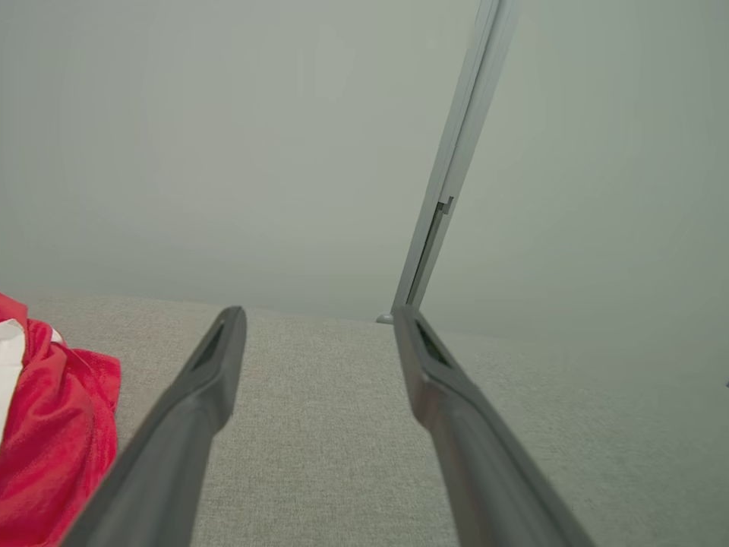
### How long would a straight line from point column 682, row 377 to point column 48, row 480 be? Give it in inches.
28.2 in

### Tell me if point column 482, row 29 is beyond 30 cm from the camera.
yes

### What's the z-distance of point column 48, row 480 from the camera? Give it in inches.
7.1 in

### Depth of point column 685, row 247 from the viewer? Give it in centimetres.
83.2 cm

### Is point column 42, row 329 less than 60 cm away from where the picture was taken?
yes

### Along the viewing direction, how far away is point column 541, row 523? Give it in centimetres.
5.4 cm

